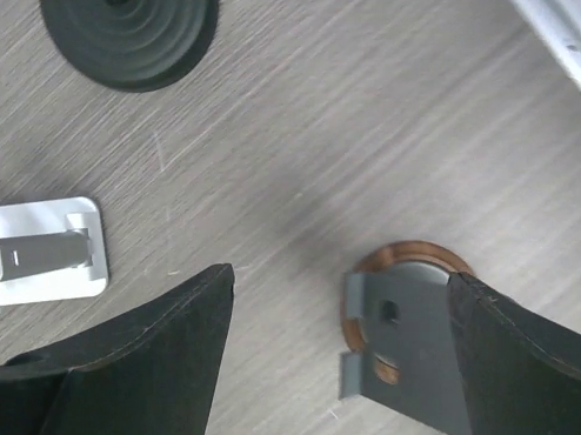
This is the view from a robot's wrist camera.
Query: In the image, going from the white stand at (34, 252) to the black stand at (134, 28), is the direction up or down?
Result: up
Query: So in this shot, is the black stand at (134, 28) right or left of the white stand at (34, 252)?
Result: right
Query: Would moving the gripper ahead by 4.4 cm leave its fingertips short of the white stand at (34, 252)?
Result: yes
